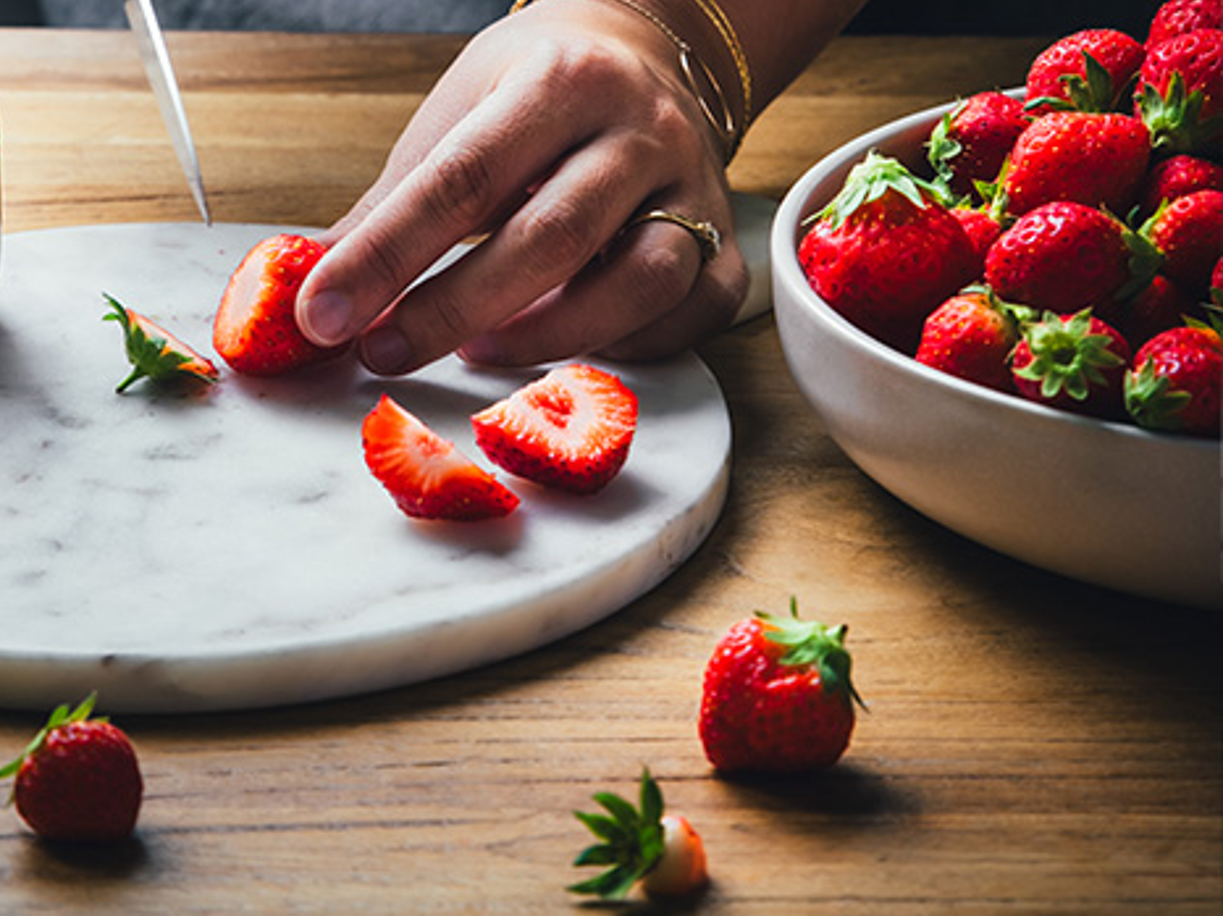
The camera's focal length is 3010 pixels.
- the halved strawberry at (562,429) breadth: 29 millimeters
- the strawberry at (885,253) physical width: 46 millimeters
- less depth (the halved strawberry at (562,429) vs the stacked gold bangle at (683,48)): the halved strawberry
